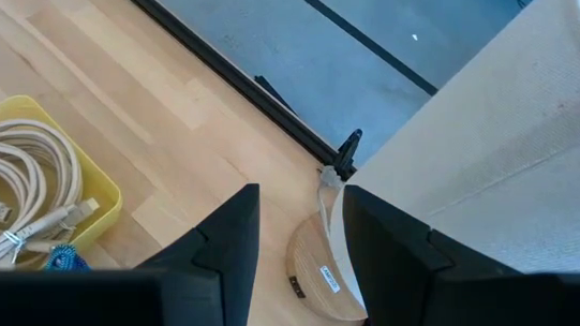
hmm, the yellow tray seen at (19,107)... left of my hand or right?
left
How much lateral travel brings the tool tip in line with the white cylinder?
8.2cm to the right
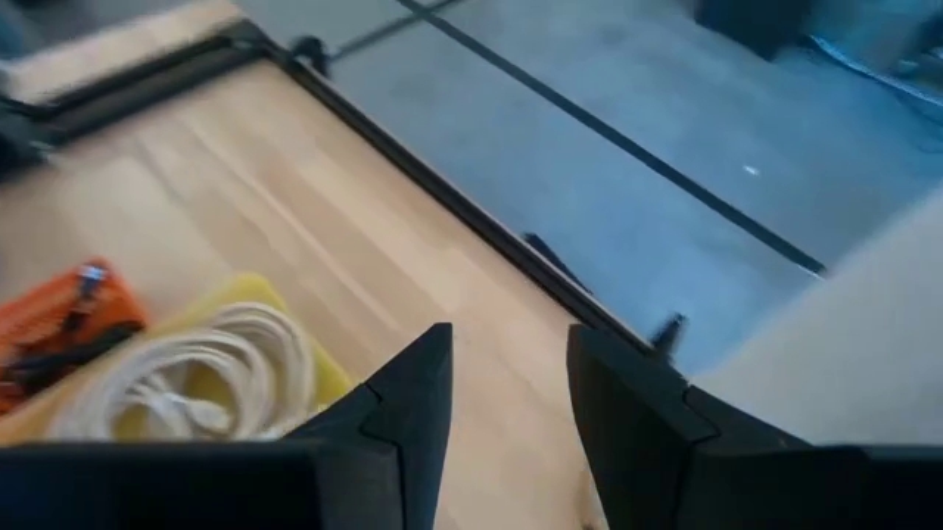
hmm, the yellow tray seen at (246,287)... left of my hand or right?
left
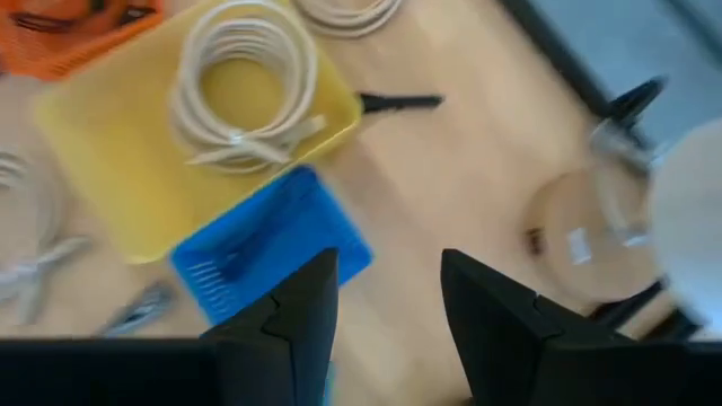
hmm, the blue basket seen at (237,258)... left of my hand or right?
left
